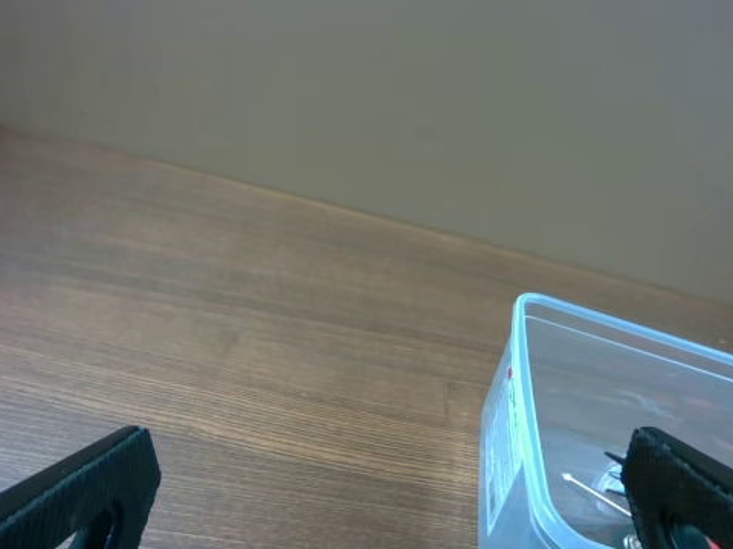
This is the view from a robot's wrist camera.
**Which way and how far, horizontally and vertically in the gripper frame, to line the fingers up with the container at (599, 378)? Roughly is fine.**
15cm right, 15cm down.

